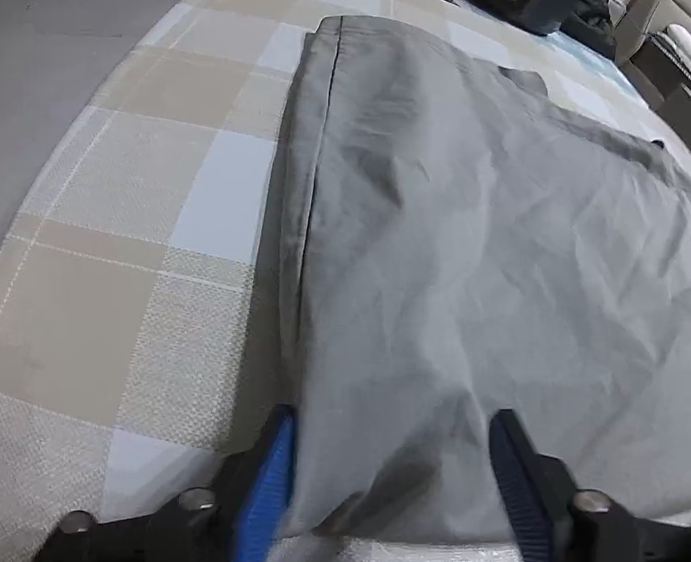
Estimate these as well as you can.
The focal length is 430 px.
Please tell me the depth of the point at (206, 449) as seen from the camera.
It's about 13.9 cm away.
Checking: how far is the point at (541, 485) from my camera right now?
It's about 7.8 cm away.
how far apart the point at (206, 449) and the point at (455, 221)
Around 16.0 cm, point to point.
